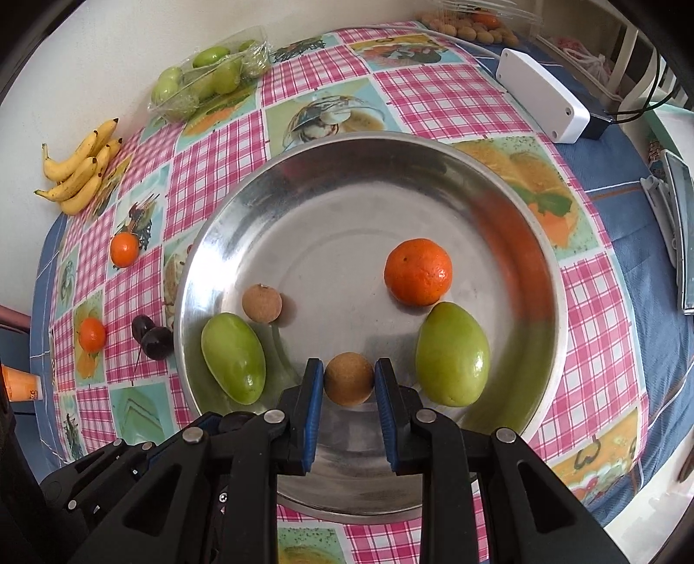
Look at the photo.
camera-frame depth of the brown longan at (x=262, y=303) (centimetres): 15
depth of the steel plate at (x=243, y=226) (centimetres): 17
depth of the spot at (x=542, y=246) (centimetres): 11
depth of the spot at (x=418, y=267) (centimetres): 13
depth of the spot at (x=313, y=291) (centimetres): 17
